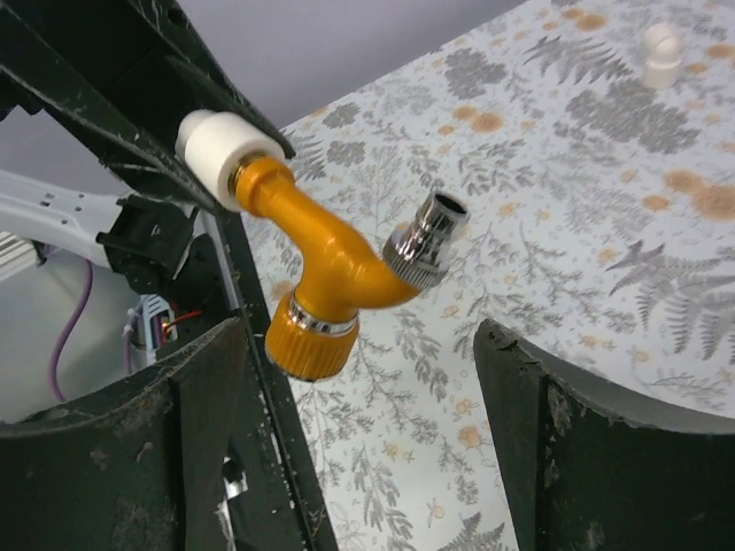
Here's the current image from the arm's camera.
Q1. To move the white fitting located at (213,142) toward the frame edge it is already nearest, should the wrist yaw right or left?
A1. right

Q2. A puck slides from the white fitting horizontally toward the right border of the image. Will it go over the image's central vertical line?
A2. yes

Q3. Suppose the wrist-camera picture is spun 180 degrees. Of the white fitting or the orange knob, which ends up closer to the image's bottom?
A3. the white fitting

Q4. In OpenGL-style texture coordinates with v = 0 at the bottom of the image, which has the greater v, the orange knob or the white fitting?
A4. the white fitting

